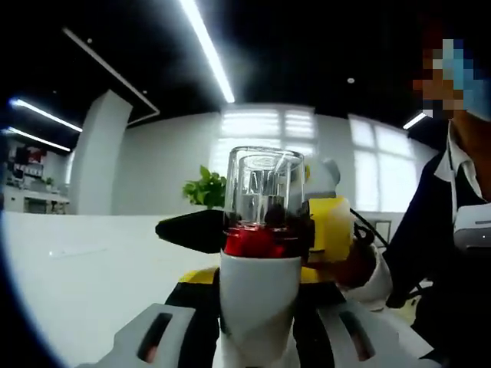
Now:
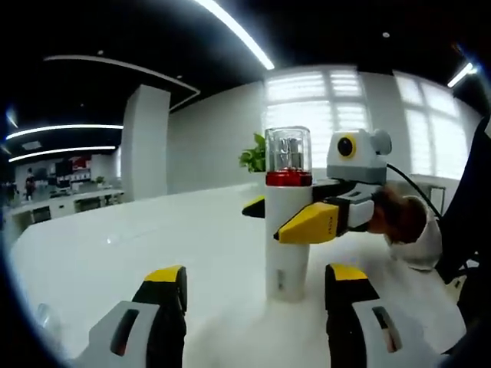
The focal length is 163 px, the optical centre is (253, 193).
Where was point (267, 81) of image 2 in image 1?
[223, 114]
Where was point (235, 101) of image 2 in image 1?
[189, 128]
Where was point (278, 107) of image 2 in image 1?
[229, 141]
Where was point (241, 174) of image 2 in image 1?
[183, 205]
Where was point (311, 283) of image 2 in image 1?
hidden
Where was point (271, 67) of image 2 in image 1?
[232, 100]
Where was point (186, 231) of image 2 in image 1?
[124, 257]
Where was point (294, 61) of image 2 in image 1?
[256, 96]
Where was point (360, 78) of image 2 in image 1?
[315, 120]
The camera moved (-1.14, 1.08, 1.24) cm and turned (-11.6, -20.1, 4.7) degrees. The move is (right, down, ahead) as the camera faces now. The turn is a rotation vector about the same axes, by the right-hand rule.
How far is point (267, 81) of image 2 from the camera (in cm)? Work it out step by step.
Match in image 1: (223, 114)
Lens distortion: too large to triangulate
Estimated depth ≈ 239.4 cm
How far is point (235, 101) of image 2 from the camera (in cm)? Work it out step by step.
Match in image 1: (189, 128)
Lens distortion: too large to triangulate
Estimated depth ≈ 272.1 cm
